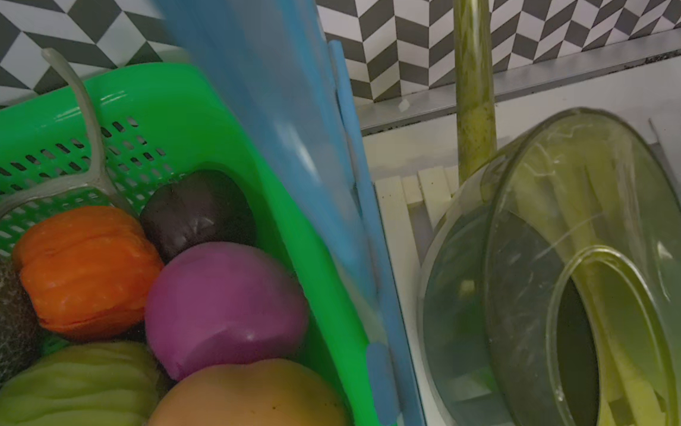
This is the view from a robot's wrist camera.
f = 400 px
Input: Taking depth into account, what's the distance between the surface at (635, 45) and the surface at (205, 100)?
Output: 36.3 centimetres
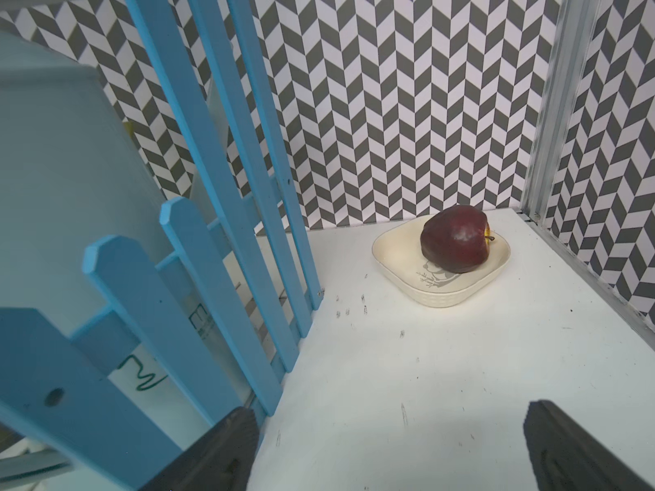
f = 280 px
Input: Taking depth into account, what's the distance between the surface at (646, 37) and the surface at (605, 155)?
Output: 11.1 centimetres
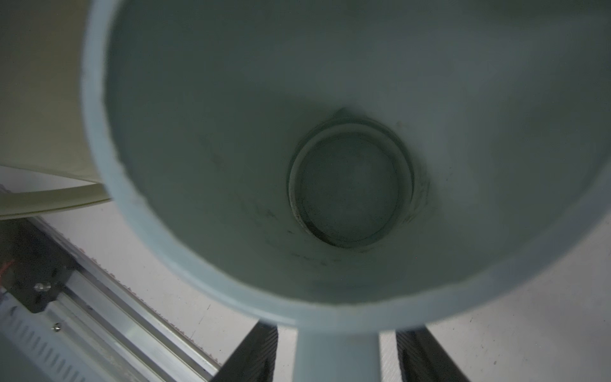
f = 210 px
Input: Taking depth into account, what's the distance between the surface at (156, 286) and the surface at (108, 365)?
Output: 9.7 centimetres
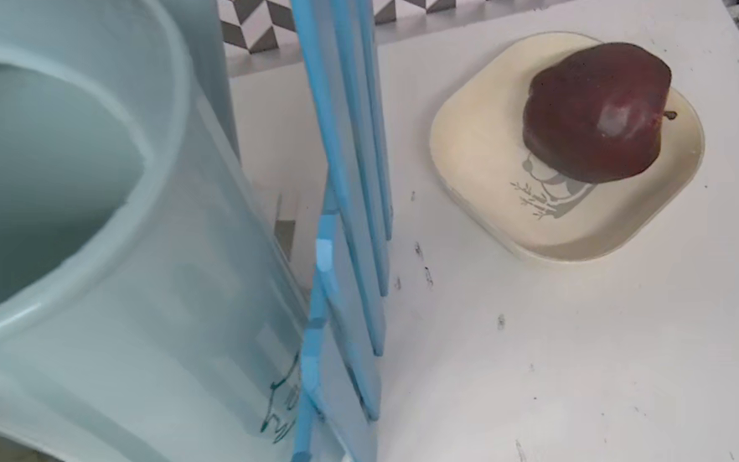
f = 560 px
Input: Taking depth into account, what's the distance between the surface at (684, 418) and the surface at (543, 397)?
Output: 7.7 centimetres
